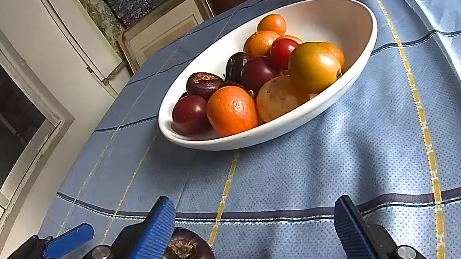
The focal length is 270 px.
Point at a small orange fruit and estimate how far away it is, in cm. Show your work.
Location: (231, 108)
Edges: (207, 117), (254, 102)
Size in the image = √((254 - 207)² + (117 - 102)²) = 49 px
Actual size ≈ 3.9 cm
Depth = focal length × actual size / size in the image = 270 × 3.9 / 49 = 21.5 cm
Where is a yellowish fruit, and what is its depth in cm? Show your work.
Location: (314, 67)
Edges: (296, 48), (328, 86)
Size in the image = √((328 - 296)² + (86 - 48)²) = 50 px
Actual size ≈ 3.5 cm
Depth = focal length × actual size / size in the image = 270 × 3.5 / 50 = 18.9 cm
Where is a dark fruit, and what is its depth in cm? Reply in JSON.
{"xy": [190, 120], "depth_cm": 24.6}
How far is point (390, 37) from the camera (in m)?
0.24
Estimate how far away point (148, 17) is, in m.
1.26
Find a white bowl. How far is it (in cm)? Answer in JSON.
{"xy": [345, 23], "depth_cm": 27.1}
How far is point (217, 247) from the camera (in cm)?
17.8
